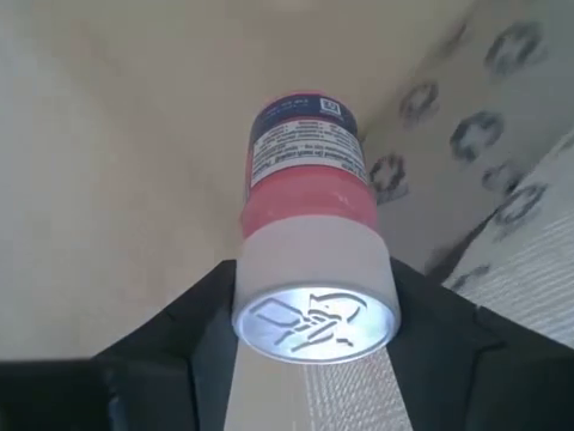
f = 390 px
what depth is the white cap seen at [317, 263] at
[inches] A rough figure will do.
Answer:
Depth: 3 inches.
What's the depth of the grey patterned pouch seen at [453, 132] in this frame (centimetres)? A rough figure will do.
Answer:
That's 20 centimetres.
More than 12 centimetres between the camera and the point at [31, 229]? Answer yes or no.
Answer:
Yes
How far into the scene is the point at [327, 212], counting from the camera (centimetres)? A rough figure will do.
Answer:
Depth: 9 centimetres.
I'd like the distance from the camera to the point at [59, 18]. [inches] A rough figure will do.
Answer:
The point at [59, 18] sits about 8 inches away.
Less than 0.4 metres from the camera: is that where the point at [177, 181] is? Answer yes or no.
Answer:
Yes
